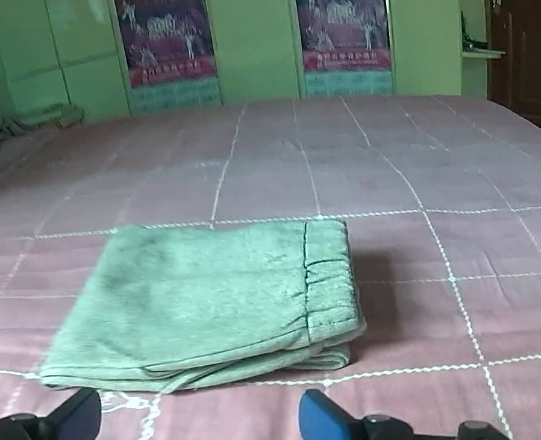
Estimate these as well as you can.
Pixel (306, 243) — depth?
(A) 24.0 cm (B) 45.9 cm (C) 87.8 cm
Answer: B
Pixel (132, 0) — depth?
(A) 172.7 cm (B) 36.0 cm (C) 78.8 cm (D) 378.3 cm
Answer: A
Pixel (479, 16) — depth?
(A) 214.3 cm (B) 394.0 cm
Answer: A
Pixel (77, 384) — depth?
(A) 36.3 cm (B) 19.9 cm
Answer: A
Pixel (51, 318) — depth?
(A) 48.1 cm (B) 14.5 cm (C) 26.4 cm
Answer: A
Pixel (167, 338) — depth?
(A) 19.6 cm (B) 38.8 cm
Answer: B
